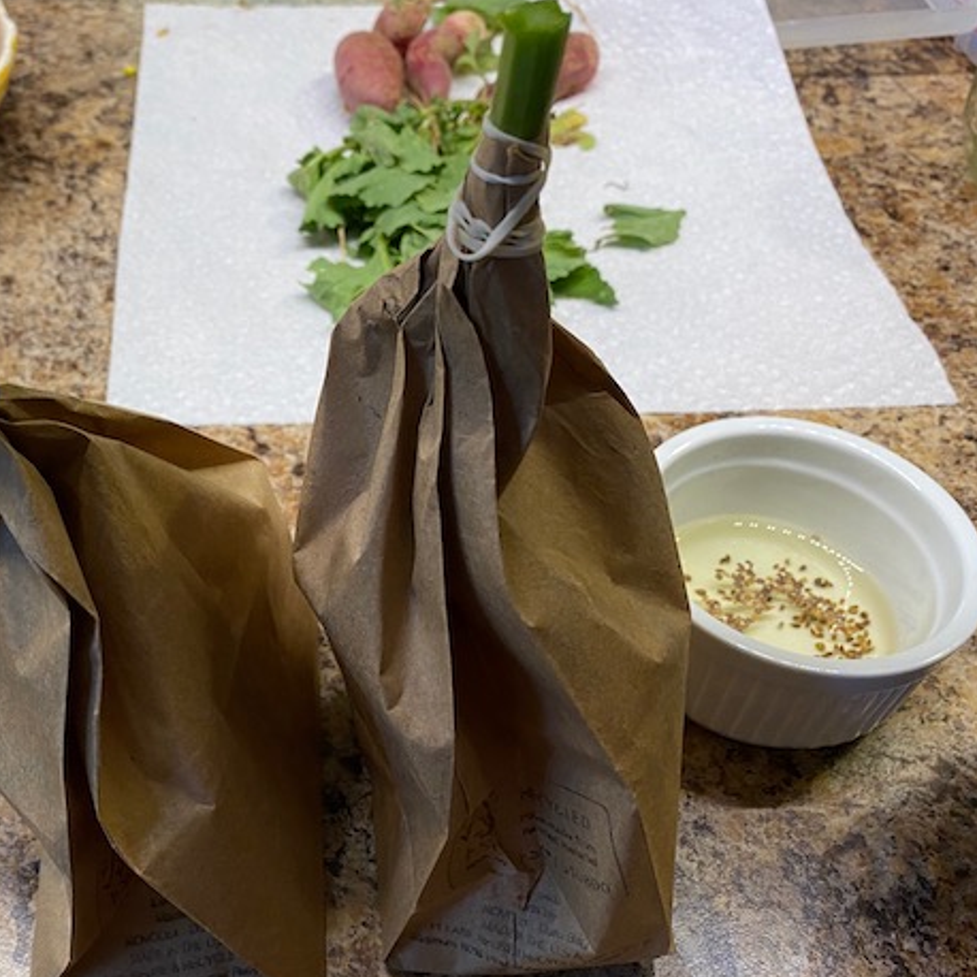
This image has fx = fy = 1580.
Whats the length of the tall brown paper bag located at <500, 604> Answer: 7.7 inches
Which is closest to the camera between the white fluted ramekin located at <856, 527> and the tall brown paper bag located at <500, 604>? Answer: The tall brown paper bag
